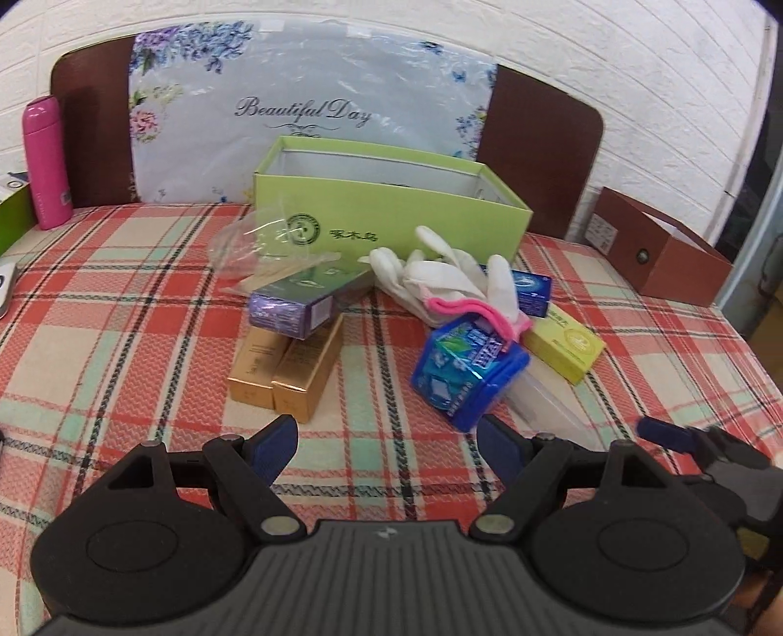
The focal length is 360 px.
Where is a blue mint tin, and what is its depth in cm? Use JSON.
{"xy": [465, 367], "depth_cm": 21.6}
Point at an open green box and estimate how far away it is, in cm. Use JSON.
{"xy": [391, 215], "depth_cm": 33.5}
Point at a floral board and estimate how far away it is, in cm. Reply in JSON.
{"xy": [303, 102], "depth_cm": 38.1}
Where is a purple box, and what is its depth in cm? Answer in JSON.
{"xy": [303, 298], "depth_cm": 21.2}
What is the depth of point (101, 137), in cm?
33.8
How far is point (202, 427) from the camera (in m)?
0.20
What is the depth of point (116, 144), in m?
0.35
